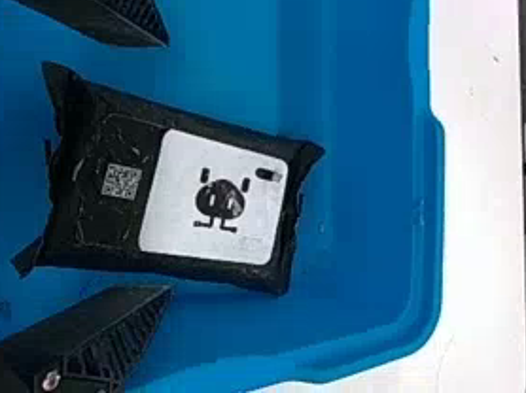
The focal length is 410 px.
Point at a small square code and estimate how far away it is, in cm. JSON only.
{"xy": [123, 176], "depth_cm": 17.3}
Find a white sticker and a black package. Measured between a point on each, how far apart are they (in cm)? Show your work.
White sticker: pixel (212, 216), depth ~ 19.8 cm
Black package: pixel (176, 184), depth ~ 18.7 cm
Difference in the image plane ~ 2.1 cm
Depth difference = 19.8 - 18.7 = 1.1 cm
Straight-line distance = sqrt(difference in the image plane**2 + depth difference**2) = sqrt(2.1**2 + 1.1**2) = 2.4 cm
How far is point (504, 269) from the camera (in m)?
0.355
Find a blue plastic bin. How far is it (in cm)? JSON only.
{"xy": [296, 14], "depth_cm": 25.4}
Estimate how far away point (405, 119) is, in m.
0.221
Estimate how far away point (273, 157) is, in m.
0.215
